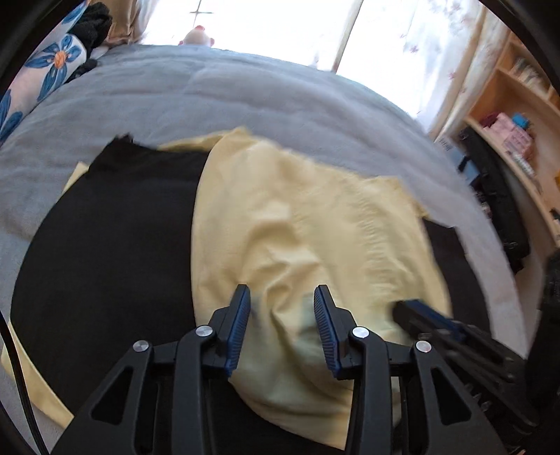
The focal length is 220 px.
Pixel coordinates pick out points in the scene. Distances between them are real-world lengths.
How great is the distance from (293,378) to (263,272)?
6.9 centimetres

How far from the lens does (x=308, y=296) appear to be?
0.448 ft

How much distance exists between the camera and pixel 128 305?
112 millimetres

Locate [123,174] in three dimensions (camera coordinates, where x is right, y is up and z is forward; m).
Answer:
(-0.163, 0.066, 0.177)

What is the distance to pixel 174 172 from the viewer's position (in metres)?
0.196

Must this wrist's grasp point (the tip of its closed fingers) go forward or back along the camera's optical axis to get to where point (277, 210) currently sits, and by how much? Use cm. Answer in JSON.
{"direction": "forward", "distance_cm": 3.6}

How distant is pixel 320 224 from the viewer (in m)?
0.188

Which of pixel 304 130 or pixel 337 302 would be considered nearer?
pixel 337 302

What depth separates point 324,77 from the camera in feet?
2.214

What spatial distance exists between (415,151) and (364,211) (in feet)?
1.543

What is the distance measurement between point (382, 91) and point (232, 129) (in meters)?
1.084

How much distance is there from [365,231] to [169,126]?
0.293 meters

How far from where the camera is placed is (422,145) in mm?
565

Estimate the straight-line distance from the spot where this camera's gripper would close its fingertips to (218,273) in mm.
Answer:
39

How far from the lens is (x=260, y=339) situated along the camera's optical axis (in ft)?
0.376

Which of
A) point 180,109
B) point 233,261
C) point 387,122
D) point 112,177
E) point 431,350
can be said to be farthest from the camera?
point 387,122

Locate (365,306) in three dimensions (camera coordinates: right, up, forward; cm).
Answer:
(7.1, -5.7, 16.1)

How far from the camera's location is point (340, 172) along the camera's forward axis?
249mm

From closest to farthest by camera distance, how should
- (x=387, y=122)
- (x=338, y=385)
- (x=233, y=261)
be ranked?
(x=338, y=385)
(x=233, y=261)
(x=387, y=122)

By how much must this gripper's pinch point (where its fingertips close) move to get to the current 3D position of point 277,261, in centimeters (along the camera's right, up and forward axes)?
(0.0, 1.9, 1.1)

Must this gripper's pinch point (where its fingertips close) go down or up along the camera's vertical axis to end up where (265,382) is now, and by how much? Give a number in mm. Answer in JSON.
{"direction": "down", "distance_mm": 46}

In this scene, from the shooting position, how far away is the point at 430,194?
1.242 ft

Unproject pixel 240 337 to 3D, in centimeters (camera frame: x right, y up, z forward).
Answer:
(-1.7, -4.4, 8.8)

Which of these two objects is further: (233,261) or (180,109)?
(180,109)

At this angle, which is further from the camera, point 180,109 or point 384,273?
point 180,109

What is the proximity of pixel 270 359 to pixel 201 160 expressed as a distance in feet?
0.652

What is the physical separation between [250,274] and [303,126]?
308mm
